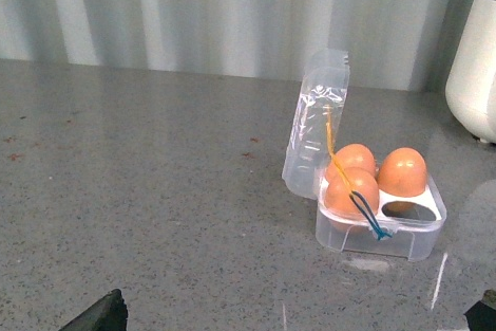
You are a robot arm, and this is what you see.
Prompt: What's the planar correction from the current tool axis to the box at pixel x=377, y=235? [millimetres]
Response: right: 78; down: 98

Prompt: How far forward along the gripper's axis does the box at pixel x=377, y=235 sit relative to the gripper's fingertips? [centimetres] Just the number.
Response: 18.5

